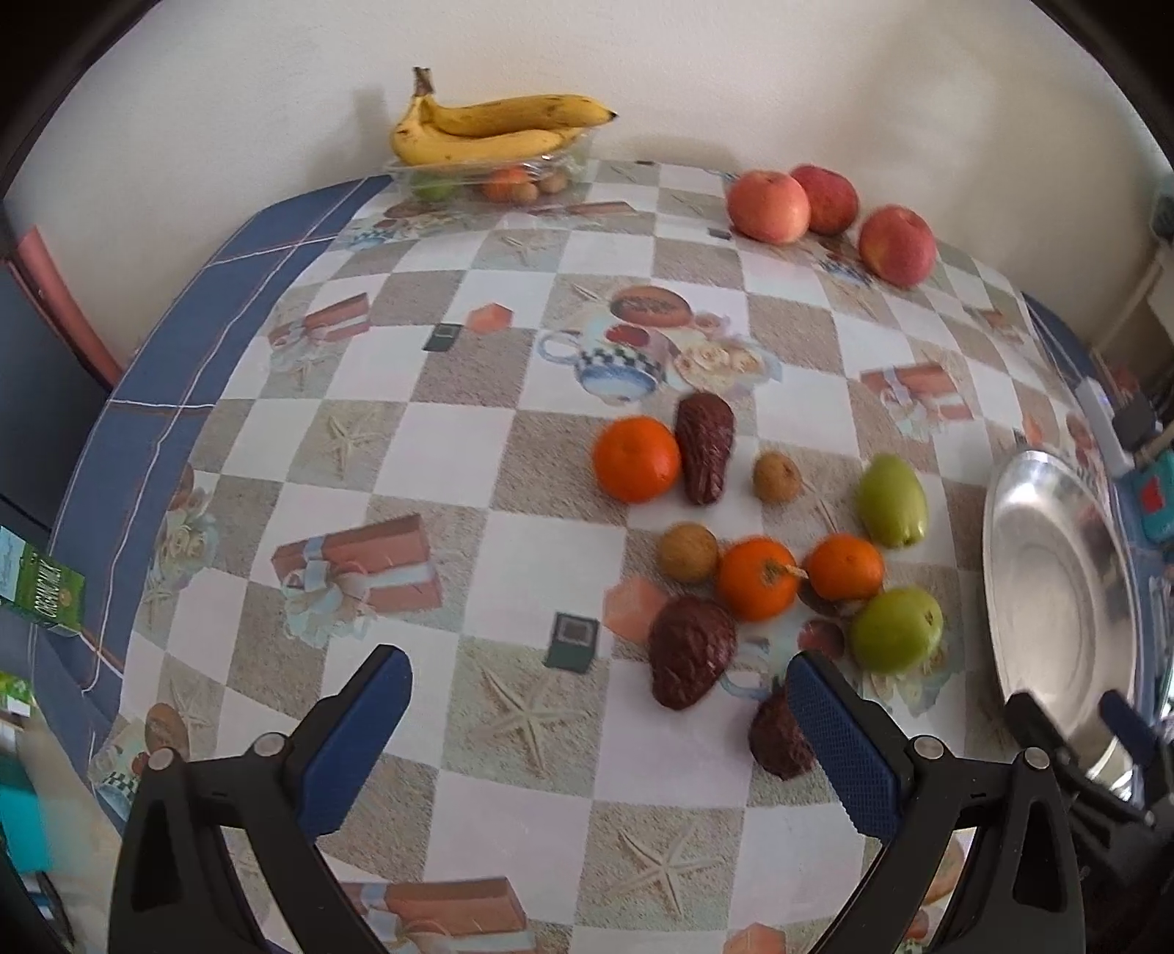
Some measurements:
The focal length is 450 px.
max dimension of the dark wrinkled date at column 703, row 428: 5.4 cm.
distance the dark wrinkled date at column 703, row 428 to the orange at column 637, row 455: 3.5 cm.
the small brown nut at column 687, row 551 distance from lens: 18.6 cm.
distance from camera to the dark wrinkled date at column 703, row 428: 20.2 cm.
